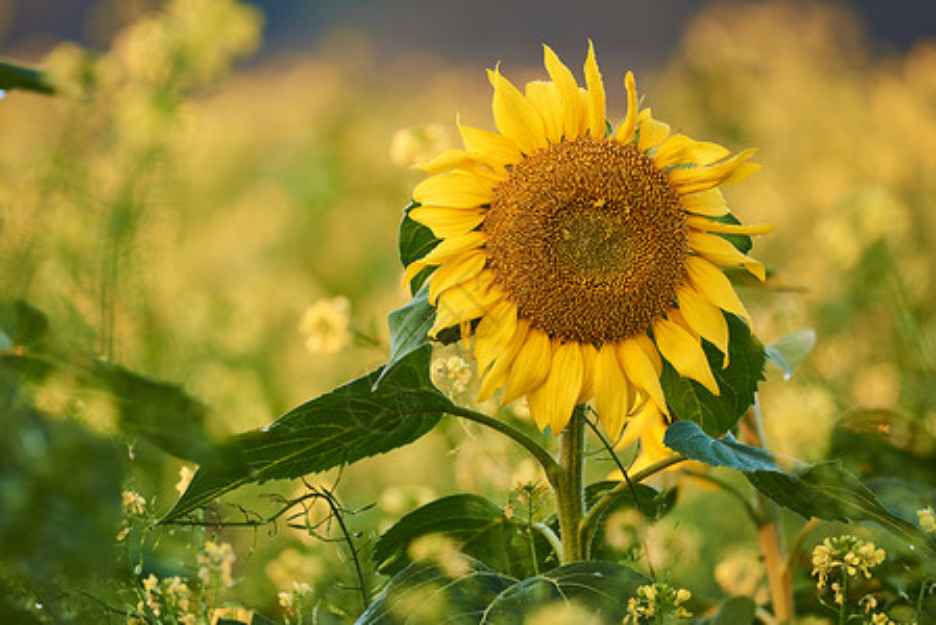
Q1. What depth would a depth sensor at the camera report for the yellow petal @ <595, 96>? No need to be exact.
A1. 853mm

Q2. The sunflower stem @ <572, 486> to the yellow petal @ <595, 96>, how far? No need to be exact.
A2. 208mm

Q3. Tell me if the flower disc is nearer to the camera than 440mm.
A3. No

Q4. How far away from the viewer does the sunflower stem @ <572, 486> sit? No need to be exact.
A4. 853mm

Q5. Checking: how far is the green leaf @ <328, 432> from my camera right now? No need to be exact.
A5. 831mm

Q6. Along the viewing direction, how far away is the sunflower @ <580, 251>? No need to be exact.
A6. 861mm

